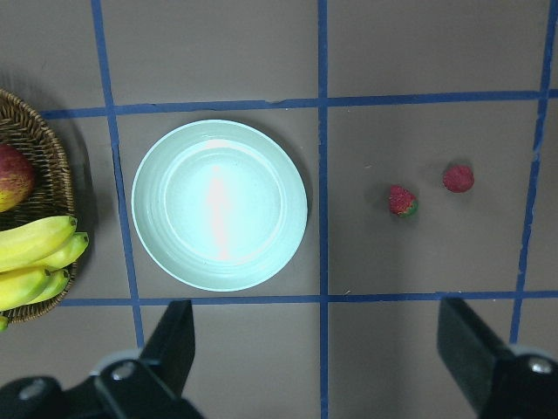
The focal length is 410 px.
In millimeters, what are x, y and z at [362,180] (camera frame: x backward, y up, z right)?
(-469, 32, 88)

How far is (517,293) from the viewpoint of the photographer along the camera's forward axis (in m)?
0.499

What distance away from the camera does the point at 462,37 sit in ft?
1.402

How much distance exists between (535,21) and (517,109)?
90 millimetres

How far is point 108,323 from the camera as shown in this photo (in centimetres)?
52.5

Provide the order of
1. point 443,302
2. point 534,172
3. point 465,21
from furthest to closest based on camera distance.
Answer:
1. point 534,172
2. point 465,21
3. point 443,302

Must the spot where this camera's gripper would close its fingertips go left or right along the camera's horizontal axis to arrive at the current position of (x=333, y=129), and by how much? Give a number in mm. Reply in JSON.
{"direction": "right", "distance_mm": 41}

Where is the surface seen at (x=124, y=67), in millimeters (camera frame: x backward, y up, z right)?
(-445, 154, -177)

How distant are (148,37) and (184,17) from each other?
45 millimetres

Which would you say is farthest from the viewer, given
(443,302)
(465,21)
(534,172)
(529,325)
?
(529,325)

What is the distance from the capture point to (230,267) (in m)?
0.487

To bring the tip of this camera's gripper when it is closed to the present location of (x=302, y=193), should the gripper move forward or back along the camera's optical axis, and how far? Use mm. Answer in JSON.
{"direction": "forward", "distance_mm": 291}

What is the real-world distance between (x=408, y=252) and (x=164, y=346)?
1.374 ft

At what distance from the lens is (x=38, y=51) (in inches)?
17.46

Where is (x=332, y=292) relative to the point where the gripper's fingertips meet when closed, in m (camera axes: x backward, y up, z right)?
(-0.346, -0.066, 0.046)

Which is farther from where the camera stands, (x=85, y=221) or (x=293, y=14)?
(x=85, y=221)

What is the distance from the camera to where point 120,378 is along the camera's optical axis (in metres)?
0.095

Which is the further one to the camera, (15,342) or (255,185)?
(15,342)

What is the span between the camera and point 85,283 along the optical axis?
20.14 inches

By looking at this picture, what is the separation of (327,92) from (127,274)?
325 millimetres

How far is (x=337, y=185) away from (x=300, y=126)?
8.0cm

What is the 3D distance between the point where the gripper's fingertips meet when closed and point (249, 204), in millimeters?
320

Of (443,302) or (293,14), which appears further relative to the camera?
(293,14)

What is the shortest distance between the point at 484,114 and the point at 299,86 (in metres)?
0.205

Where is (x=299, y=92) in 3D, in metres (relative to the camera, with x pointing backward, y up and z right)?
(-0.446, 0.127, 0.015)

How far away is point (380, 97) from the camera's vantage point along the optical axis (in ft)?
1.460

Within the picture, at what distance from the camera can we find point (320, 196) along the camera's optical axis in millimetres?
475
